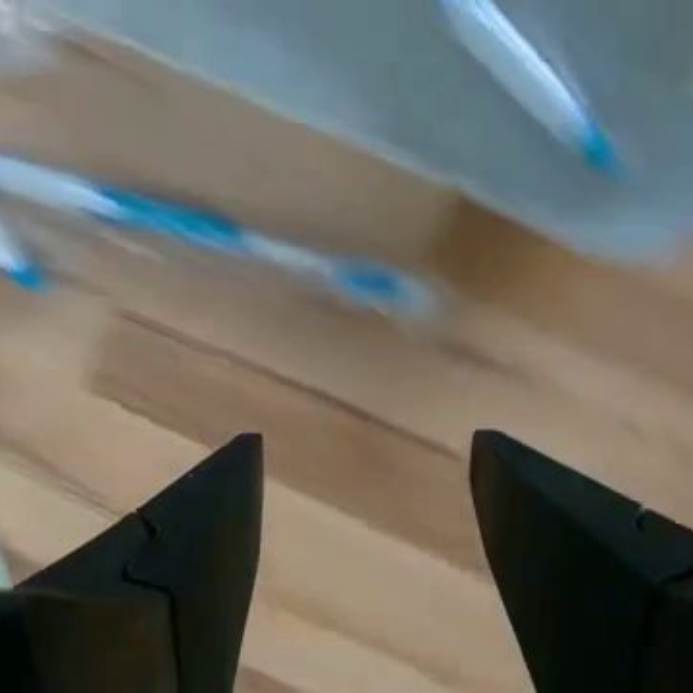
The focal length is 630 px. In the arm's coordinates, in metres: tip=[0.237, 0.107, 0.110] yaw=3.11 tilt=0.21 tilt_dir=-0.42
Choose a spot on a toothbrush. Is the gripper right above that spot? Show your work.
Toothbrush: at (364, 280)
Going straight down, the gripper lands at: (416, 305)
Offset right in the picture: about -0.018 m
Offset up in the picture: about 0.008 m
Picture right, in the arm's axes = (cos(yaw), sin(yaw)) = (cos(3.11), sin(3.11)) = (-1.000, 0.032)
Picture up, in the arm's axes = (-sin(yaw), cos(yaw)) = (-0.032, -1.000)
Move = offset right * picture right + offset up * picture up = -0.018 * (-1.000, 0.032) + 0.008 * (-0.032, -1.000) = (0.018, -0.009) m
New position = tip + move = (0.237, 0.107) + (0.018, -0.009) = (0.255, 0.098) m
Length of the move = sqrt(0.018^2 + (-0.009)^2) = 0.02012 m
Lined up (within 0.02 m)? 0.02012 >= 0.02, so no
